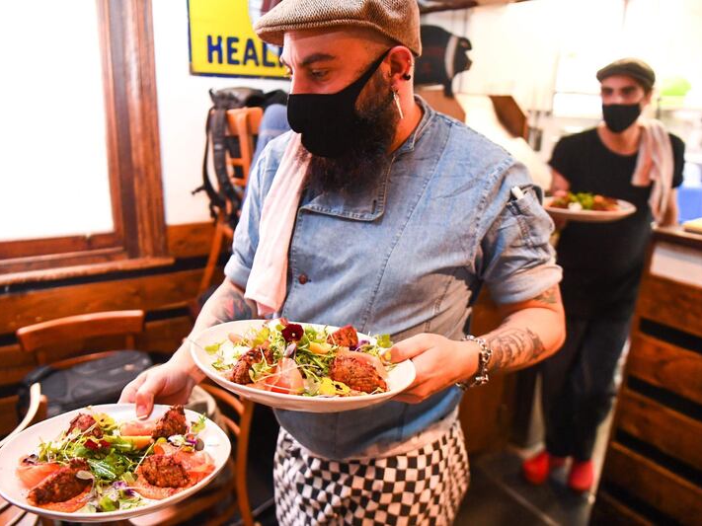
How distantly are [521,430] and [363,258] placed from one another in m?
2.15

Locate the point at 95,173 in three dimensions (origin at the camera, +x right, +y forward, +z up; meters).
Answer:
(-1.06, 2.22, 0.37)

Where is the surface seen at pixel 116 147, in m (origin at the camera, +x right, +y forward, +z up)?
(-0.97, 2.22, 0.48)

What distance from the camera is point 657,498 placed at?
201 centimetres

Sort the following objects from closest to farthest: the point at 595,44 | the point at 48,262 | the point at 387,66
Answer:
the point at 387,66, the point at 595,44, the point at 48,262

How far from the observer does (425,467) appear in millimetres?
1202

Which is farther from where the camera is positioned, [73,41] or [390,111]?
[73,41]

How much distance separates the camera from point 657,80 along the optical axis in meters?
1.82

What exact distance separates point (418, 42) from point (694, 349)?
1481mm

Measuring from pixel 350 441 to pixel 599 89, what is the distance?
57.7 inches

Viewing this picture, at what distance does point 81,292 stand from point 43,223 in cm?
32

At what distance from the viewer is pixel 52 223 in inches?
86.7

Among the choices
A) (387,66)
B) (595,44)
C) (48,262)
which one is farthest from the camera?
(48,262)

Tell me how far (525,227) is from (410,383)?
45 centimetres

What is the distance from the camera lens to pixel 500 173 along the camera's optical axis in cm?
110

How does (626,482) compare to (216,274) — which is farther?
(216,274)

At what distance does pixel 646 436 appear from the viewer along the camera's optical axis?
2031 millimetres

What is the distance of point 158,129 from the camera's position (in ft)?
7.44

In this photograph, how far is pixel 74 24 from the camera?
1.95 m

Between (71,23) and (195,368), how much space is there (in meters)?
1.56

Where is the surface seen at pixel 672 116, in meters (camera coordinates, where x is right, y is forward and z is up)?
(1.07, 1.81, 0.49)

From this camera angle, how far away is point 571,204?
1968 mm

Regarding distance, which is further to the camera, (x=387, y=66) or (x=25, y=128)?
(x=25, y=128)
